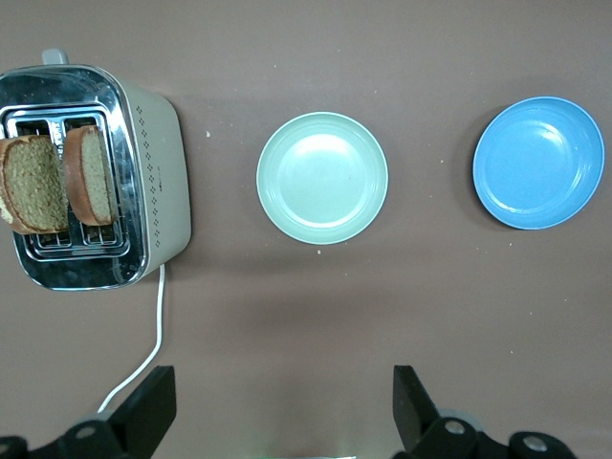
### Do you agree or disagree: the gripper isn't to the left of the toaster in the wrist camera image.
Agree

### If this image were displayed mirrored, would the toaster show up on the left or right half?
Right

